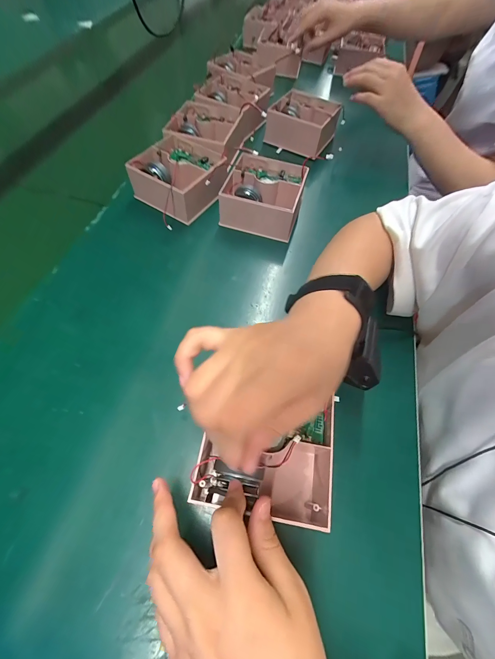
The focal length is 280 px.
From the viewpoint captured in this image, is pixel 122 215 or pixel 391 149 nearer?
pixel 122 215

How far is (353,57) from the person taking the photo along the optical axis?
0.663m

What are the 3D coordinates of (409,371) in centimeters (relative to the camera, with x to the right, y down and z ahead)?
(17.8, 4.6, 30.4)

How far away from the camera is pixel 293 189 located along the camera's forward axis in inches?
14.43

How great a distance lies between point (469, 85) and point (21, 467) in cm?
77.1

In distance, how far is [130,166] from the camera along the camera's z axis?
37.0cm

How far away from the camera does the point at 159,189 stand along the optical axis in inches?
14.51

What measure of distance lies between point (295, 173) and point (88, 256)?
12.00 inches

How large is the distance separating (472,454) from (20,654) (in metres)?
0.349

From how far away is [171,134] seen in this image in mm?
415

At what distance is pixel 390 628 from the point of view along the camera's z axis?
199 mm

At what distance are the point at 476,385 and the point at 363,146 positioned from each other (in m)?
0.454

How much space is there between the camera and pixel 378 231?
29.0 cm

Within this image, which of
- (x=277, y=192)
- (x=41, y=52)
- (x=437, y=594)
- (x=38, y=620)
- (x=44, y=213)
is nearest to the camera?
(x=38, y=620)

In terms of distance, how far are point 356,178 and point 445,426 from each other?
454mm

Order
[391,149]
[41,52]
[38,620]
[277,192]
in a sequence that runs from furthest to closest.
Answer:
[41,52], [391,149], [277,192], [38,620]

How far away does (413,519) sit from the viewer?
0.248 m

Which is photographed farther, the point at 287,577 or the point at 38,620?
the point at 38,620

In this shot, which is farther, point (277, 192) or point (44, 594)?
point (277, 192)

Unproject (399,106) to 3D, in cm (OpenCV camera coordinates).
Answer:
(22.4, -33.0, 40.8)

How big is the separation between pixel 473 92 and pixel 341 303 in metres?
0.498

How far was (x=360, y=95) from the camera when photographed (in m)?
0.412

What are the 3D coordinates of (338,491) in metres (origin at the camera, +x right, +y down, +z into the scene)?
(0.088, 0.157, 0.267)
